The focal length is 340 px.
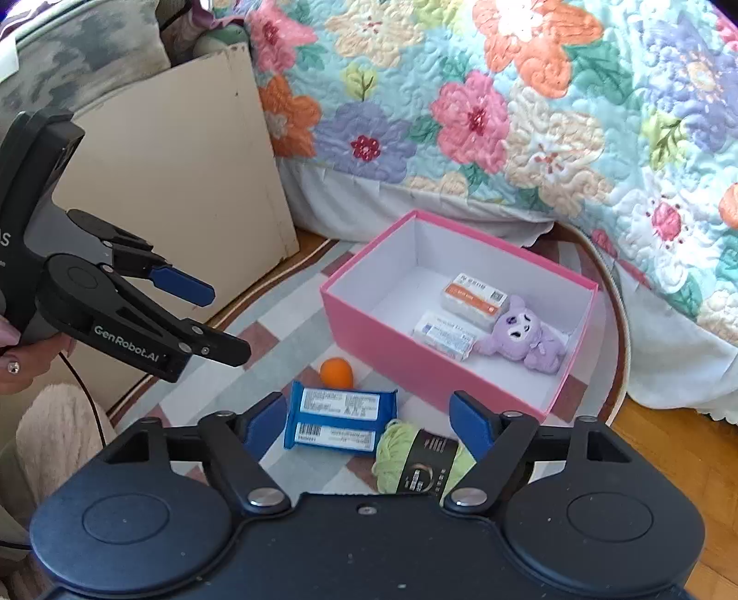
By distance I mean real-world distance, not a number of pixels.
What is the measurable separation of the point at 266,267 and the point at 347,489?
0.400m

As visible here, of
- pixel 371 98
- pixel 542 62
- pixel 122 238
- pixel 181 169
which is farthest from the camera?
pixel 371 98

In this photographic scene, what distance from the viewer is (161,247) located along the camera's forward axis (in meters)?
0.413

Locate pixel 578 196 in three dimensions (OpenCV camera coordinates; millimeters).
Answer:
(245, -142, 325)

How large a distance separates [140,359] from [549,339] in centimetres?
43.0

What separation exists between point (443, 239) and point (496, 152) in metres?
0.152

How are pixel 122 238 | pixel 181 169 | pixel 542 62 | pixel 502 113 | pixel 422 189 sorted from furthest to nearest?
pixel 422 189, pixel 181 169, pixel 502 113, pixel 542 62, pixel 122 238

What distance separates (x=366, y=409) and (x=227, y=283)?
0.317 m

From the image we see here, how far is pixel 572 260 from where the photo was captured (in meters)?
0.442

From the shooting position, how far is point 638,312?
32.9cm

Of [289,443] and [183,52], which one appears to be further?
[183,52]

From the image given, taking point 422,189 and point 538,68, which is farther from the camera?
point 422,189

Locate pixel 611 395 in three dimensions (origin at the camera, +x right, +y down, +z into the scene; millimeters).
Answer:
(323, 100, 362)

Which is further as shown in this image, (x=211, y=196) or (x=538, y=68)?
(x=211, y=196)

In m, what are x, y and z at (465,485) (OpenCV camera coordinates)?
(0.019, 0.032, 0.060)

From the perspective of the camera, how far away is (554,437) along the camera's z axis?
78 millimetres

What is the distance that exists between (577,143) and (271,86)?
0.463 meters

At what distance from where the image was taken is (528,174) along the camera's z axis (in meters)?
0.372

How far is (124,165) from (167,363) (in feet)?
1.115

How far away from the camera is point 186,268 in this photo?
46.1 cm

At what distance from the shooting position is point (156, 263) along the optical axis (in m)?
0.215

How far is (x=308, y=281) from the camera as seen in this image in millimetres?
568

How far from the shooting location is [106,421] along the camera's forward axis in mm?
369
